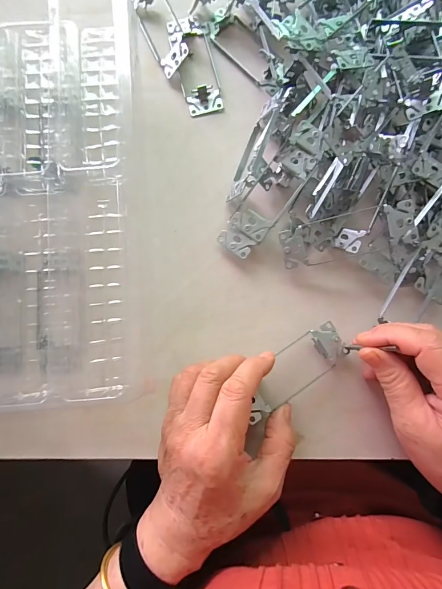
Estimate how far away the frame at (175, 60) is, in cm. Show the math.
Endpoints: (176, 17), (195, 118)
Actual size ≈ 9.9 cm
Size in pixels = √((195 − 176)² + (118 − 17)²) = 103 px
Focal length ≈ 330 px
Distance from the camera = focal length × actual size / size in pixels = 330 × 9.9 / 103 = 31.7 cm
